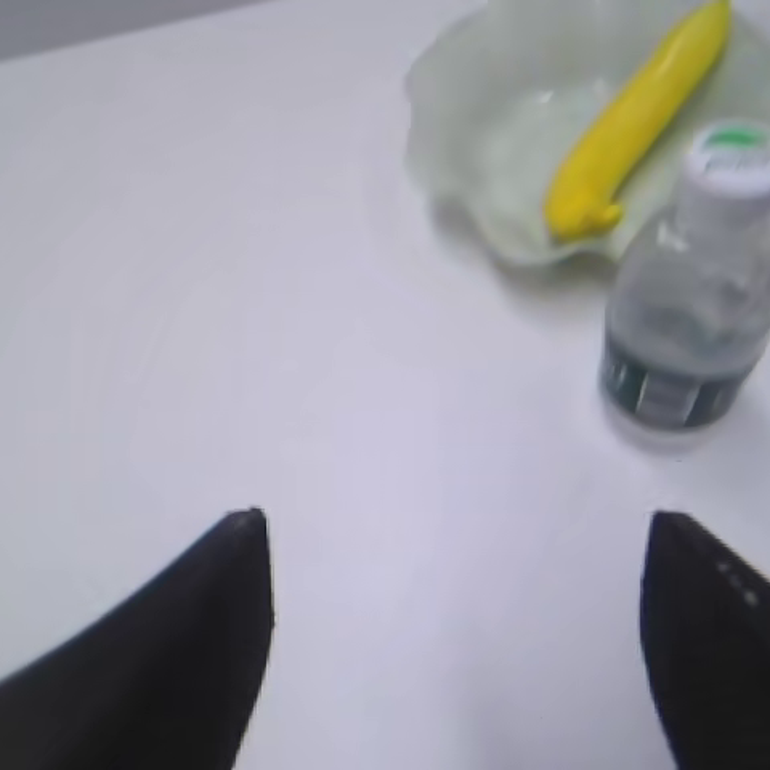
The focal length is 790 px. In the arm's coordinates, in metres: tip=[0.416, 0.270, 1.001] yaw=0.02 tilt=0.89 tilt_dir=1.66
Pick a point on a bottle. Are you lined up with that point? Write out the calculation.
Bottle: pixel (698, 289)
Going straight down, the gripper lands at: (487, 727)
Error right in the image ≈ 0.075 m
Error up in the image ≈ 0.122 m
Image right, in the arm's axes = (cos(yaw), sin(yaw)) = (cos(0.02), sin(0.02)) = (1.000, 0.020)
Image up, in the arm's axes = (-sin(yaw), cos(yaw)) = (-0.020, 1.000)
Move = error right × image right + error up × image up = 0.075 × (1.000, 0.020) + 0.122 × (-0.020, 1.000) = (0.073, 0.123) m
New position = tip + move = (0.416, 0.270) + (0.073, 0.123) = (0.489, 0.393) m
Distance to move = √(0.073² + 0.123²) = 0.143 m
Lined up (within 0.02 m)? 0.143 ≥ 0.02, so no
